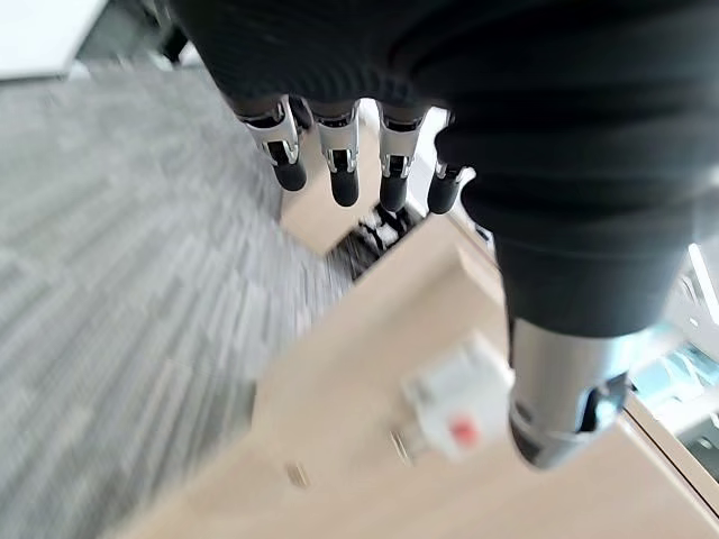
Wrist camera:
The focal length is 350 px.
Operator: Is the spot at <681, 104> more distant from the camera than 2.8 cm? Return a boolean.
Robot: True
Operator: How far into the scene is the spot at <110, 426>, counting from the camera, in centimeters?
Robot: That's 76.5 cm.
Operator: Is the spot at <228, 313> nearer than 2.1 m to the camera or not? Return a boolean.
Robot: True
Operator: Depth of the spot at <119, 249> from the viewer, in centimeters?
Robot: About 111.2 cm from the camera.
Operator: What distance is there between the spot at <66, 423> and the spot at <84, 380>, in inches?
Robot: Around 4.3 in.
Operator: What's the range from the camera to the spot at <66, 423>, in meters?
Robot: Its depth is about 0.708 m.
